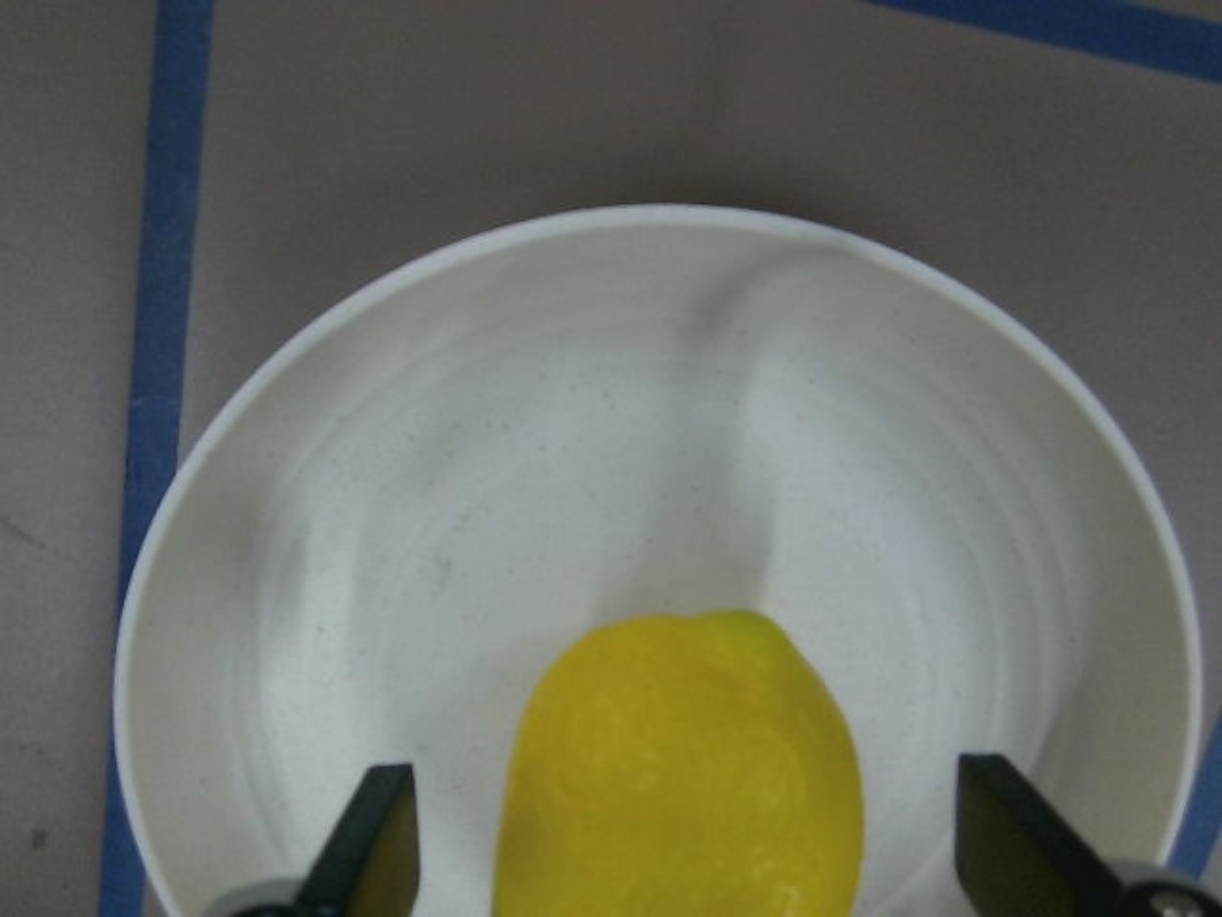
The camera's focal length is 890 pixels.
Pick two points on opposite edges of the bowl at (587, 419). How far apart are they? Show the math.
Actual span: about 17.8 cm
Edges: (137, 563), (1180, 559)
Apparent span = sqrt((1180 - 137)^2 + (563 - 559)^2) = 1043 px
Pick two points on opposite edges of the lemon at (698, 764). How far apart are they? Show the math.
Actual span: about 5.5 cm
Edges: (512, 764), (856, 764)
Apparent span = 856 - 512 = 344 px
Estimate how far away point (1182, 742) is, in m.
0.16
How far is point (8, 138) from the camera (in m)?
0.16
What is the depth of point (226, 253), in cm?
16.7
